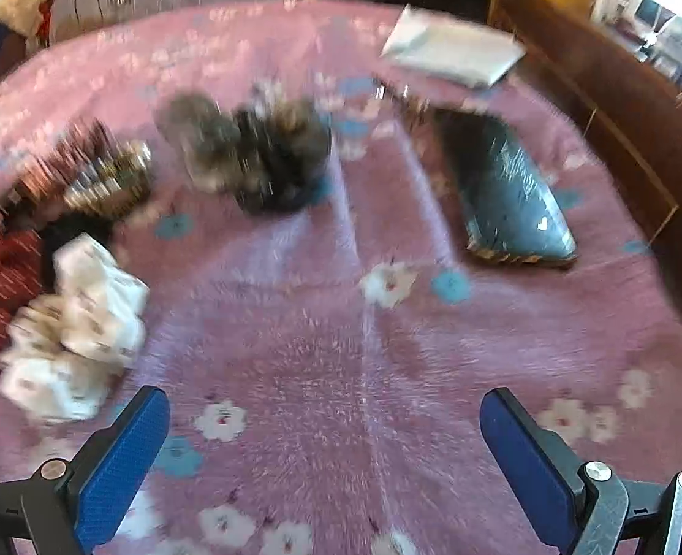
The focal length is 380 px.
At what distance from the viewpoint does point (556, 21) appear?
44.6 cm

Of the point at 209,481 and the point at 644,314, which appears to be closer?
the point at 209,481

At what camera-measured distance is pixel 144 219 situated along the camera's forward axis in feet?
0.682

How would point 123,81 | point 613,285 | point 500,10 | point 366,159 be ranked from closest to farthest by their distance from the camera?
point 613,285 < point 366,159 < point 123,81 < point 500,10

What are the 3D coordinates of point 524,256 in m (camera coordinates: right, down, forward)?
(0.103, -0.012, 0.193)

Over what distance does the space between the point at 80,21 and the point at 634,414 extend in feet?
7.125

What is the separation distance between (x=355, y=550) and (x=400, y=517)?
2.2 cm

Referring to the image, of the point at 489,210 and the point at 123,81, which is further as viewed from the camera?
the point at 123,81

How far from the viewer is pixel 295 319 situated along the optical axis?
172mm

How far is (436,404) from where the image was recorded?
150 mm

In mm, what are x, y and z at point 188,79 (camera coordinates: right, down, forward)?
(-156, -206, 328)

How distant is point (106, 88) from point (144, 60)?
3.03 inches

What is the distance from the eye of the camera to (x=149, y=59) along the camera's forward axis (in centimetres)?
37.8

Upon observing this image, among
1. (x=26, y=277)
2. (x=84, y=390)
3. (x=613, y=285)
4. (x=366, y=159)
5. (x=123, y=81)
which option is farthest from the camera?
(x=123, y=81)

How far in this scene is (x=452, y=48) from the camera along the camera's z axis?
14.52 inches

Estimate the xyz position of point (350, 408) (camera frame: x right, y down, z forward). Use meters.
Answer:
(0.004, 0.054, 0.149)

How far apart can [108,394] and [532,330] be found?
0.677 feet

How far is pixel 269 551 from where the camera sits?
0.371 ft

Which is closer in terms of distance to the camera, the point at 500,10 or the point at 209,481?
the point at 209,481

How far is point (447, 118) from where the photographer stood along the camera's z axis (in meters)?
0.270

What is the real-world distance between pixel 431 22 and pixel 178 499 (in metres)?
0.571

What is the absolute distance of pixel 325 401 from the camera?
0.150 m

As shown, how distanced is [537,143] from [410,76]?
0.465 ft
